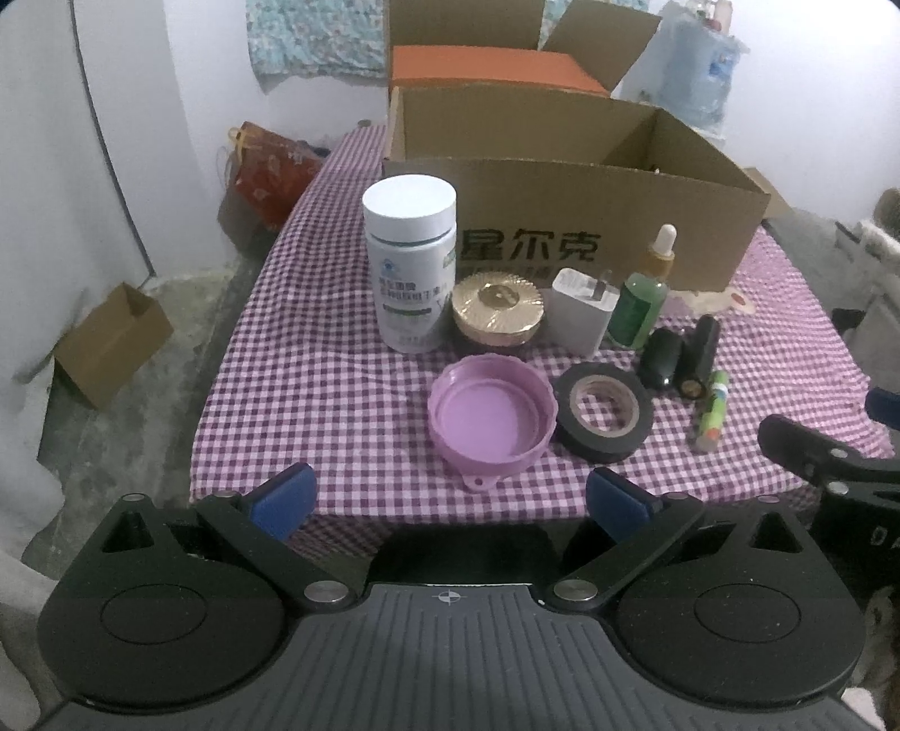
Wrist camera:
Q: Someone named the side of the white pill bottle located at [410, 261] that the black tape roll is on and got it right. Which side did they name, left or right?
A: right
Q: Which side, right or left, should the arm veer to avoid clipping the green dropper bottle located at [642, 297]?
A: left
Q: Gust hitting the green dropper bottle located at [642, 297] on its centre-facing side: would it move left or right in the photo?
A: right
